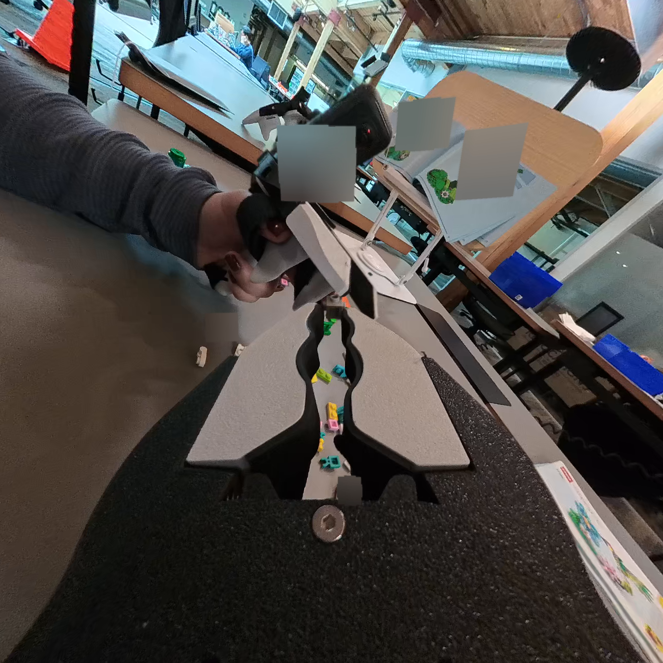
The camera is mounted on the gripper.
viewer distance to the point at x=172, y=182	8.8 inches
depth at the point at x=160, y=18	46.8 inches
depth to the point at x=557, y=71	121.6 inches
the point at x=28, y=266 range from camera	7.0 inches
the point at x=617, y=515 range from camera	90.4 inches
point-to-point distance the point at x=172, y=182–the point at x=557, y=71	188.0 inches
camera range to the point at x=310, y=408	3.0 inches
true distance the point at x=478, y=267 to the point at x=160, y=18	82.3 inches
